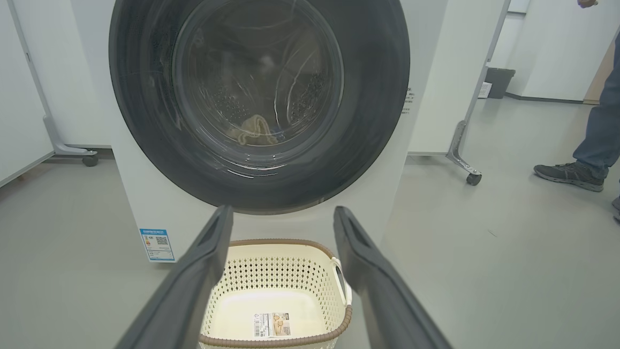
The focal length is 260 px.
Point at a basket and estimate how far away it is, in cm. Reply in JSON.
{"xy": [278, 308], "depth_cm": 59.9}
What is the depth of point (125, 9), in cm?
36.6
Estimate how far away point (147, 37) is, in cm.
39.7
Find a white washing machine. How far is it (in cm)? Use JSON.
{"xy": [254, 87], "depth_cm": 53.3}
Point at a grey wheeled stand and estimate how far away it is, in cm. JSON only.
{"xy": [64, 150], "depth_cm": 123.4}
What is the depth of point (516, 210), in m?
0.97
